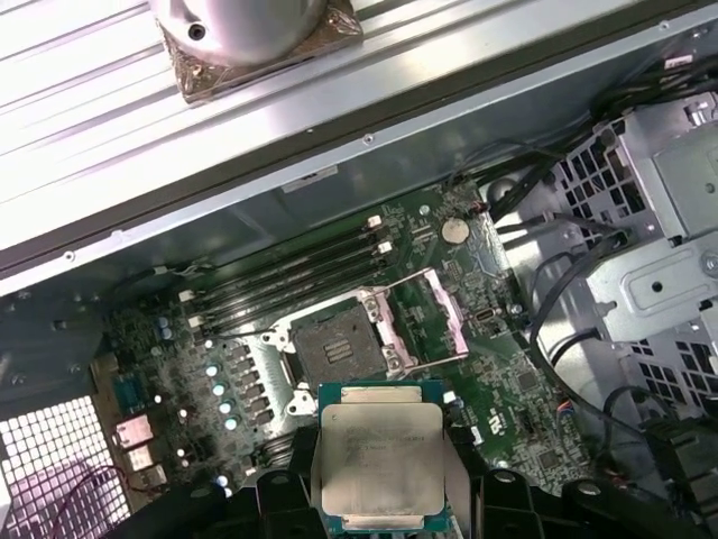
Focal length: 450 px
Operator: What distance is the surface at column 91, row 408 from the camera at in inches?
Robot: 11.5
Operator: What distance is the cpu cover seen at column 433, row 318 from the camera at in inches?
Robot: 13.1
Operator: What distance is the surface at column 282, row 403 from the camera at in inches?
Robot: 12.9
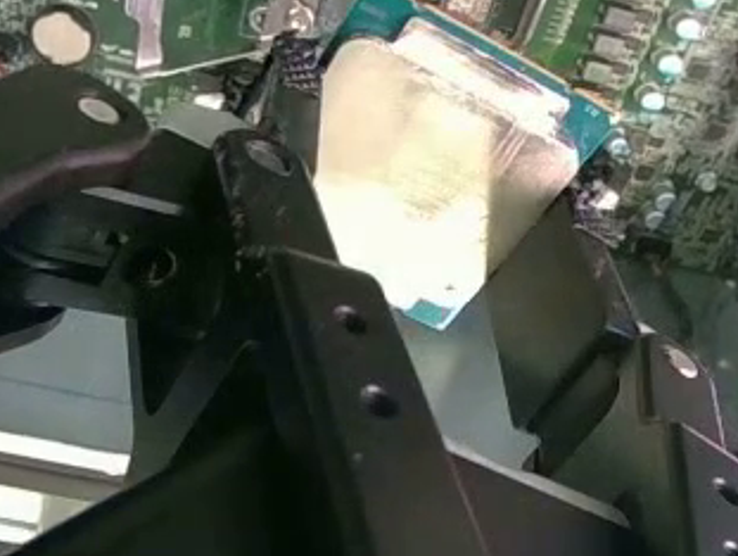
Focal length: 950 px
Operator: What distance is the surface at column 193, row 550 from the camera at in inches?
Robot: 2.7
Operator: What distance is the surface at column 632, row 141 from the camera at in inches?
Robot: 13.5
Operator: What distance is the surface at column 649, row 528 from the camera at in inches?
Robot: 3.5
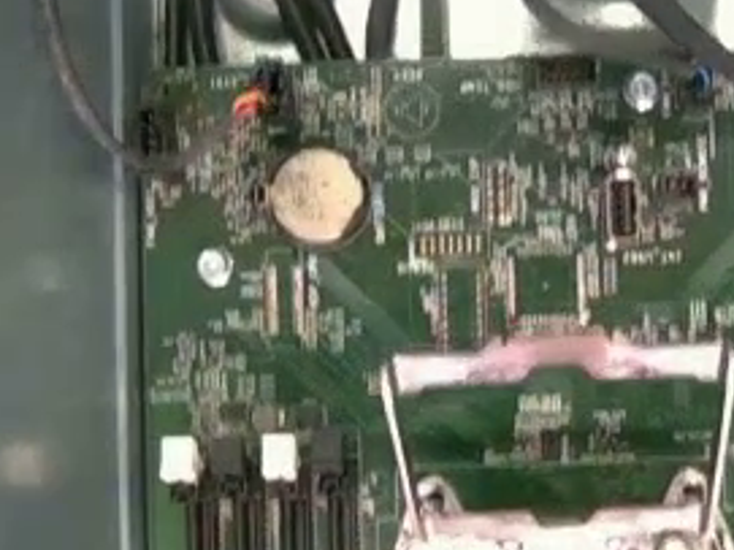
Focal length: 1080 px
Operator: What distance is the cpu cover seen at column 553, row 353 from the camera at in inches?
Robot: 9.0
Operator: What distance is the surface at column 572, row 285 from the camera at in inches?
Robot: 9.1
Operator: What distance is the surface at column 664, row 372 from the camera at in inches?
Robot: 8.8
